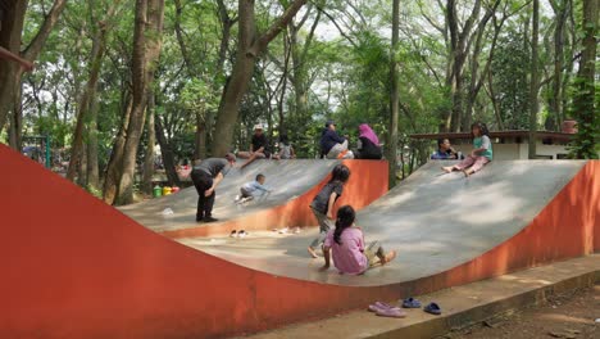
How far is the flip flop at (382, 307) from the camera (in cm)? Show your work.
Opposite edges: (368, 309), (400, 307)
Actual size ≈ 27.2 cm
Size in the image = √((400 - 368)² + (309 - 307)²) = 32 px
Focal length ≈ 560 px
Depth = focal length · actual size / size in the image = 560 · 27.2 / 32 = 476.0 cm
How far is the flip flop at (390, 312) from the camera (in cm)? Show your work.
Opposite edges: (374, 313), (406, 313)
Actual size ≈ 25.9 cm
Size in the image = 406 - 374 = 32 px
Depth = focal length · actual size / size in the image = 560 · 25.9 / 32 = 453.2 cm
